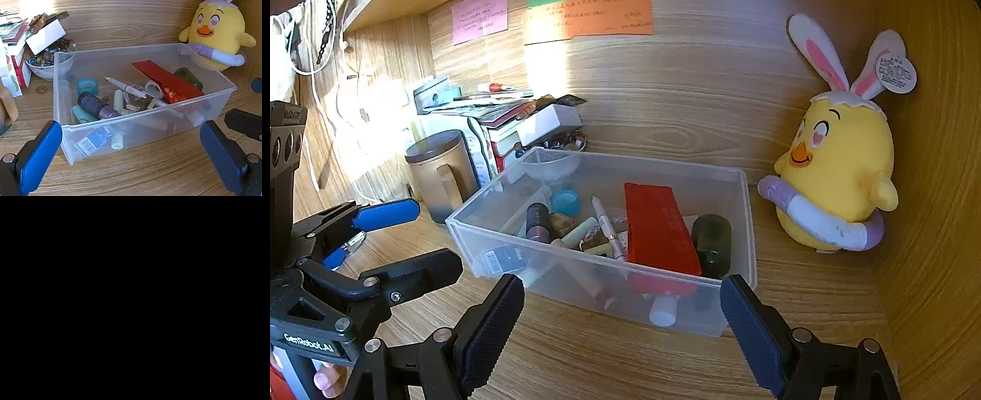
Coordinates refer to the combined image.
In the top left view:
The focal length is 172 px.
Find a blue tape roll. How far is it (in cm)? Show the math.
Position in the image: (87, 86)
Edge pixels: (76, 86), (98, 86)
Size in pixels = 98 - 76 = 22 px
Physical size ≈ 3.8 cm
Distance from the camera = focal length × physical size / size in pixels = 172 × 3.8 / 22 = 29.7 cm
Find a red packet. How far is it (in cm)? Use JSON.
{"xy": [168, 82], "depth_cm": 26.5}
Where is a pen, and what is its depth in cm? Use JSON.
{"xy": [132, 89], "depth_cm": 28.4}
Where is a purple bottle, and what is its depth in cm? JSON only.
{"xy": [95, 107], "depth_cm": 22.7}
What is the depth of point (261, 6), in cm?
30.7
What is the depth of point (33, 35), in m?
0.265
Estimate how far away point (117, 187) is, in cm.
17.0
